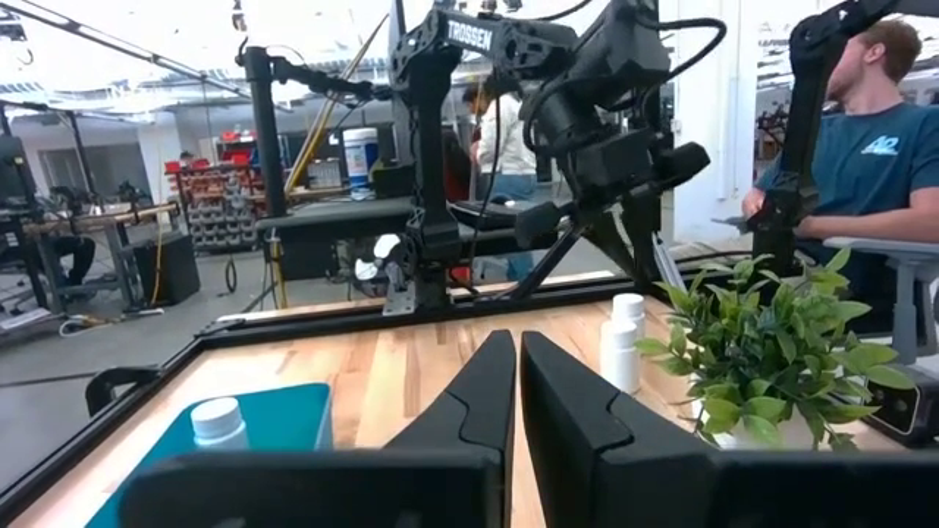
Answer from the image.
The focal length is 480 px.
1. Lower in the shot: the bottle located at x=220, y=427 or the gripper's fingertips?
the bottle located at x=220, y=427
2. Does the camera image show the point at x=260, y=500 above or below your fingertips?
below
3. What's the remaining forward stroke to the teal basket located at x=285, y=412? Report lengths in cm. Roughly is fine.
27 centimetres
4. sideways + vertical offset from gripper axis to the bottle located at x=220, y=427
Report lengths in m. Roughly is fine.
left: 0.22 metres; down: 0.20 metres
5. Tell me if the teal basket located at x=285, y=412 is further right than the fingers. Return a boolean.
false
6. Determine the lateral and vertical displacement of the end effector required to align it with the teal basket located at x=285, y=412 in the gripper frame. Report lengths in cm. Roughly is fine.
left: 18 centimetres; down: 22 centimetres
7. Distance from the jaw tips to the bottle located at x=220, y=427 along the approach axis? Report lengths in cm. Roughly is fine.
22 centimetres
